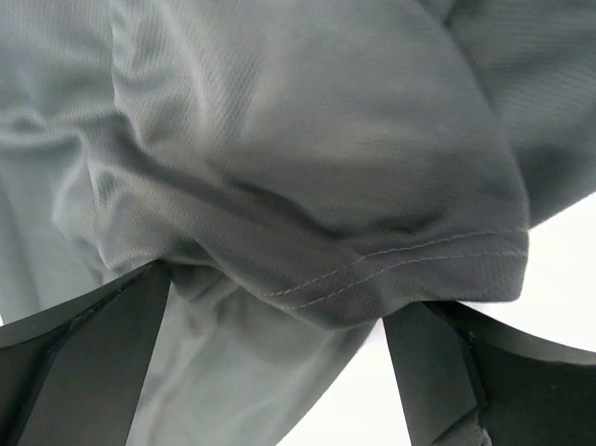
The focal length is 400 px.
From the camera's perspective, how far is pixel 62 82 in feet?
0.432

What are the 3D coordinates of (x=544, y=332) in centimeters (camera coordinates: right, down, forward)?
(8.7, 3.9, 13.9)

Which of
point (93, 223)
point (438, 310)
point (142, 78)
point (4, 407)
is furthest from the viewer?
point (93, 223)

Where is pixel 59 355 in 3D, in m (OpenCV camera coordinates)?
(-0.048, 0.027, 0.077)

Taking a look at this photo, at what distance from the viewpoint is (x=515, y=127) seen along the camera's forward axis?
0.112 m

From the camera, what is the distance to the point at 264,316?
0.147 metres

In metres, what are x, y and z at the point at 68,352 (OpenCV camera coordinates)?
(-0.048, 0.027, 0.080)

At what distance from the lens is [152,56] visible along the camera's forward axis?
117mm

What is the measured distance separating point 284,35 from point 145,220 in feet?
0.237

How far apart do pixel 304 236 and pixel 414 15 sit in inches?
2.69

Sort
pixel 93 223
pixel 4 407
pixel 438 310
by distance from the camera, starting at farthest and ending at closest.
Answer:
1. pixel 93 223
2. pixel 438 310
3. pixel 4 407

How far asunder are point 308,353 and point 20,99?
140mm

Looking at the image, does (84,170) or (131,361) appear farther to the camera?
(84,170)

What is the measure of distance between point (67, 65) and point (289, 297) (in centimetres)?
10.6

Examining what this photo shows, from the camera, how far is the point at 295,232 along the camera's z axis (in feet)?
0.412

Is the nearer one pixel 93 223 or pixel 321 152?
pixel 321 152

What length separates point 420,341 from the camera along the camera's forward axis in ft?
0.344

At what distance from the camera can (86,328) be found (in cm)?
8.8

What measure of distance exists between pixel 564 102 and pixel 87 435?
0.148 metres

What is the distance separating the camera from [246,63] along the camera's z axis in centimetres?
11.0

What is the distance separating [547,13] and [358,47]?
4.8cm

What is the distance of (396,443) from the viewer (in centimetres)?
19.1

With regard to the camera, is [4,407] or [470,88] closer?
[4,407]
